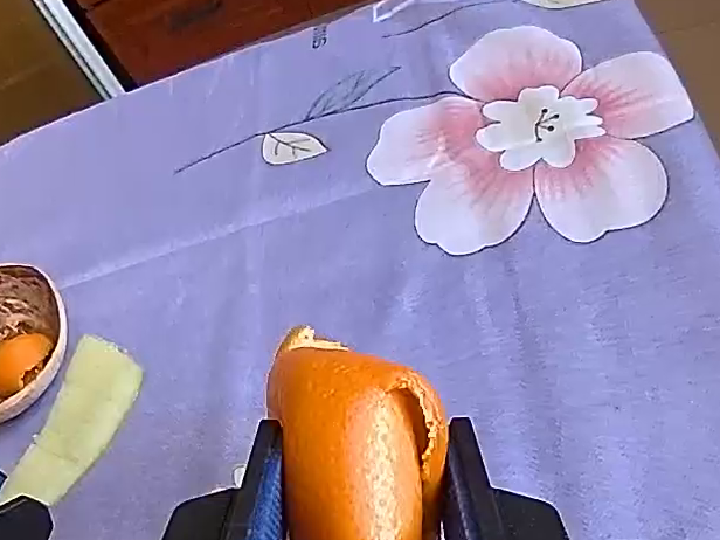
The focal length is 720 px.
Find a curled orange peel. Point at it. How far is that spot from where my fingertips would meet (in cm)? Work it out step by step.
Where the fingertips would meet: at (372, 460), depth ≈ 12.9 cm
Curled orange peel: at (359, 470), depth ≈ 10.2 cm
Ahead = object depth - fingertip depth = 10.2 - 12.9 = -2.7 cm
Right of the fingertips ≈ -0.2 cm
Down from the fingertips ≈ -0.6 cm
Total distance = √(ahead² + right² + down²) = √((-2.7)² + (-0.2)² + (-0.6)²) = 2.8 cm
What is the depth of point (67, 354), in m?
0.364
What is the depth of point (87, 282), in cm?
40.0
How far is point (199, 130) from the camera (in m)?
0.456
